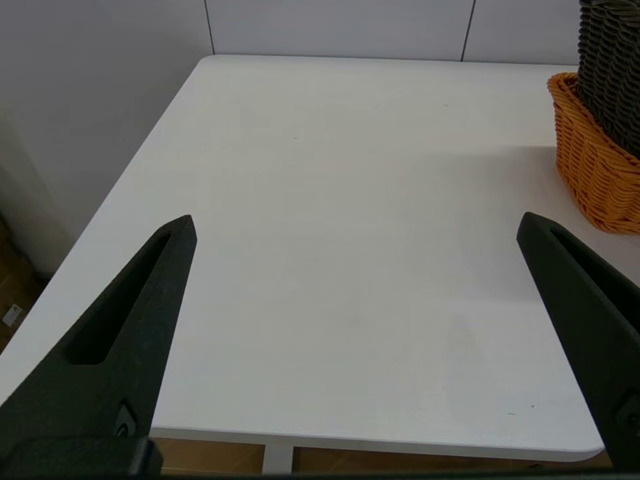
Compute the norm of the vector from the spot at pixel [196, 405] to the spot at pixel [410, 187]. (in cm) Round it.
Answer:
29
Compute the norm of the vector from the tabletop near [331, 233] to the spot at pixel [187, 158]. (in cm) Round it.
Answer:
20
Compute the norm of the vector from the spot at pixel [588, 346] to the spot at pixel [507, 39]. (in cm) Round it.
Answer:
70
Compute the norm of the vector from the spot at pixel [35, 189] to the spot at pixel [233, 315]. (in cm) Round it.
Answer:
84
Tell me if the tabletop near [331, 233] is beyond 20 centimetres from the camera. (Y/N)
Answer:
Y
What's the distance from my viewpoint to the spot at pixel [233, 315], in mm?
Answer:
333
